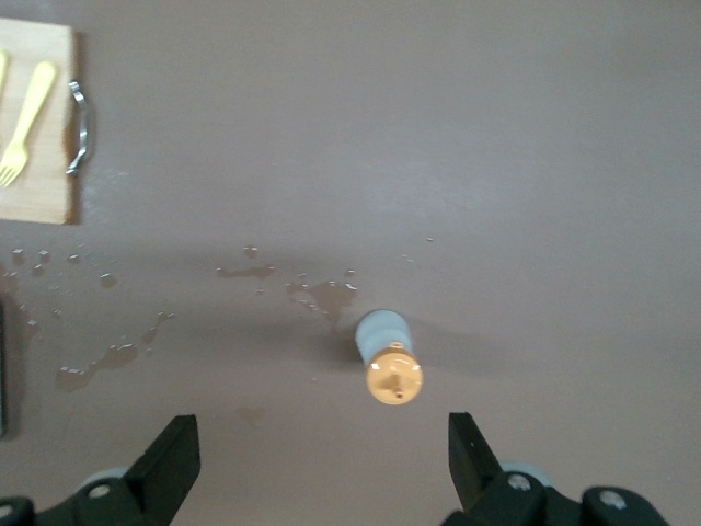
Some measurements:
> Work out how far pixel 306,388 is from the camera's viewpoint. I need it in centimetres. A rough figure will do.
approx. 58 cm
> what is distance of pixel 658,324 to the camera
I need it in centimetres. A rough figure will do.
approx. 57 cm
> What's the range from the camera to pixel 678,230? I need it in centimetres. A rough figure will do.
approx. 56 cm
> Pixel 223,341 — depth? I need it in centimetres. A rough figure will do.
approx. 57 cm
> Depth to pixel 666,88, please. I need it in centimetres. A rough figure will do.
approx. 54 cm
